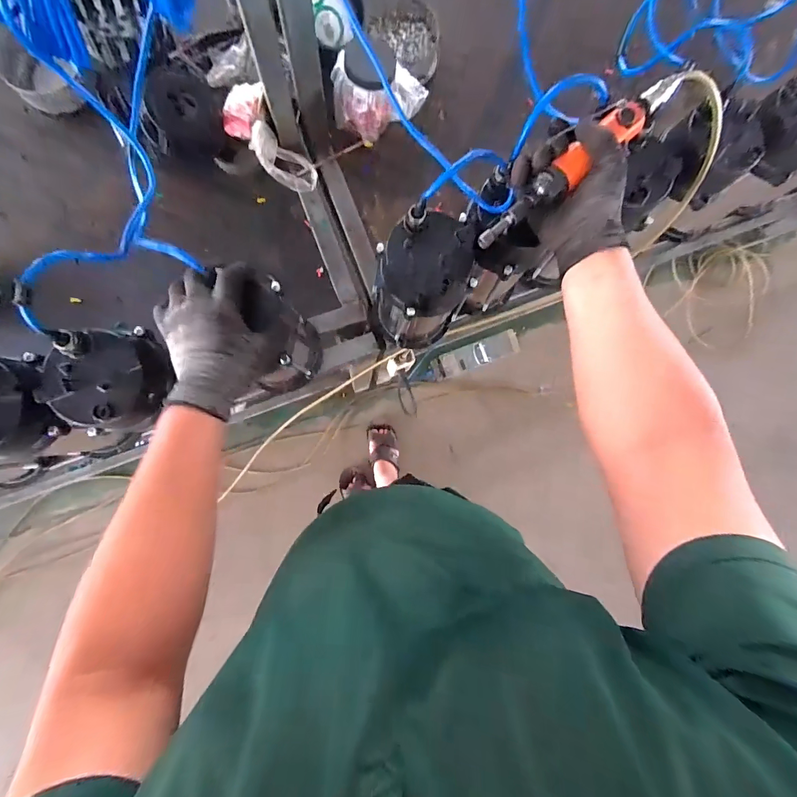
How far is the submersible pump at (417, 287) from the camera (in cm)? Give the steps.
Endpoints: (412, 209), (412, 349)
True size ≈ 21.7 cm
Apparent size = 349 - 209 = 140 px
Focal length ≈ 390 px
Depth = focal length × true size / apparent size = 390 × 21.7 / 140 = 60.5 cm
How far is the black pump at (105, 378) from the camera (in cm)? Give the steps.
Endpoints: (39, 378), (174, 378)
True size ≈ 15.7 cm
Apparent size = 174 - 39 = 135 px
Depth = focal length × true size / apparent size = 390 × 15.7 / 135 = 45.4 cm
